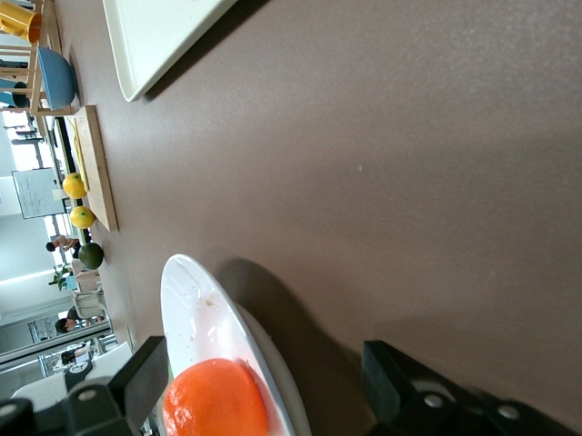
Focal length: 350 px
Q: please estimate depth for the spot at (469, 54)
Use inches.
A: 3.6
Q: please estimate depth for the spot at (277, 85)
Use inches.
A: 6.4
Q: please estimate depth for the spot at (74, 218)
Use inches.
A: 39.6
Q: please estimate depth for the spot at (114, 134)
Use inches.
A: 20.8
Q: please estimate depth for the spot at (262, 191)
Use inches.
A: 7.7
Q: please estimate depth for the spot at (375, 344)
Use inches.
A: 5.5
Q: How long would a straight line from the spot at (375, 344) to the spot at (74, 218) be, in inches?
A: 43.0
